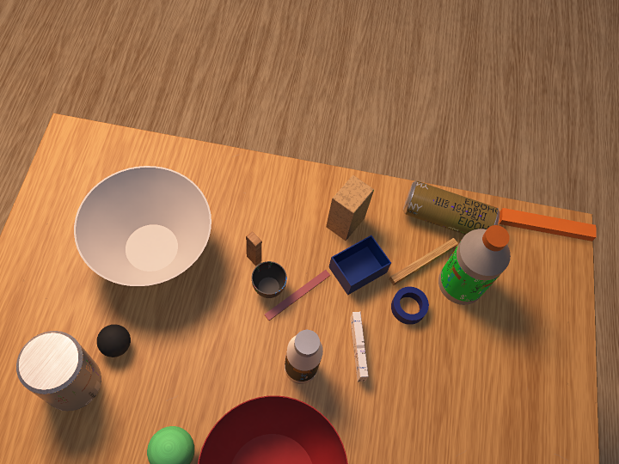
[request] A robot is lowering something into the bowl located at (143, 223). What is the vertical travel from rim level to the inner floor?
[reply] Roughly 7.7cm
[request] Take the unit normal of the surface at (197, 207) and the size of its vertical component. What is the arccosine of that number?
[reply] Roughly 59°
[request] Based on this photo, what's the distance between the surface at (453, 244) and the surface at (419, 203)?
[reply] Roughly 8.1cm
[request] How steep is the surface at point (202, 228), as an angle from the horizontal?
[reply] Roughly 59°
